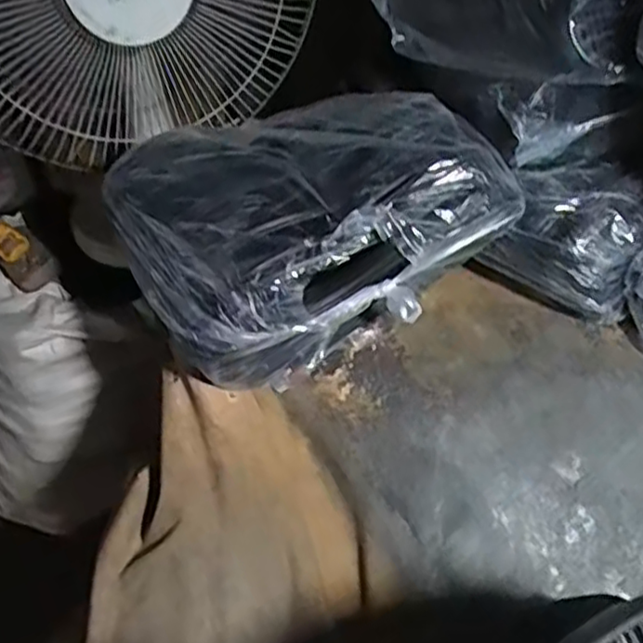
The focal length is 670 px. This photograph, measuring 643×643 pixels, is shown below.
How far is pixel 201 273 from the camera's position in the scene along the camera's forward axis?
1.646 feet

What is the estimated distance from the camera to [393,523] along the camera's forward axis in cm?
45.6

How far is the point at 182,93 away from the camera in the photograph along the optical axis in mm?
708

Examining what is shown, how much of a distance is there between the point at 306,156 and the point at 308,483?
0.26 meters

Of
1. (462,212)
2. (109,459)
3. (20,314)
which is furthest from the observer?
(109,459)

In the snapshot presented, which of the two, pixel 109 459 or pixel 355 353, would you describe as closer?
pixel 355 353

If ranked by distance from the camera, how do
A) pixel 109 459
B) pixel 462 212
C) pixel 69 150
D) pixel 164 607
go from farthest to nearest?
pixel 109 459 > pixel 69 150 > pixel 462 212 > pixel 164 607

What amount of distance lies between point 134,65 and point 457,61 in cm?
30.0

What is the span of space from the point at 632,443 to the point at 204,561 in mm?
314

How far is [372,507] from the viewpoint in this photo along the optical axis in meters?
0.47

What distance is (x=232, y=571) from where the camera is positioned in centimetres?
42.7

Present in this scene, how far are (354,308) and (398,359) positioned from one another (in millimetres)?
75

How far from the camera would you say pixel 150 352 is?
81.3cm

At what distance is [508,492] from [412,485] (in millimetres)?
67

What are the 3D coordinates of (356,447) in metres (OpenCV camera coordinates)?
(0.026, 0.092, 0.493)

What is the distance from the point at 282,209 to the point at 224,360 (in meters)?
0.13

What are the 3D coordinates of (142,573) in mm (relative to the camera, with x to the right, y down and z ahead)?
(-120, 170, 452)

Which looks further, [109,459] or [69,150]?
[109,459]

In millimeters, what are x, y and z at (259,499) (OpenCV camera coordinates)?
(-44, 127, 478)

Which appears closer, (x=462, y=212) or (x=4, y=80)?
(x=462, y=212)

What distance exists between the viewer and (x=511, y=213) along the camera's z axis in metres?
0.51

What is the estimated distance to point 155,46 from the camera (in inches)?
24.69

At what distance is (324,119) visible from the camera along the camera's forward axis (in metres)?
0.58
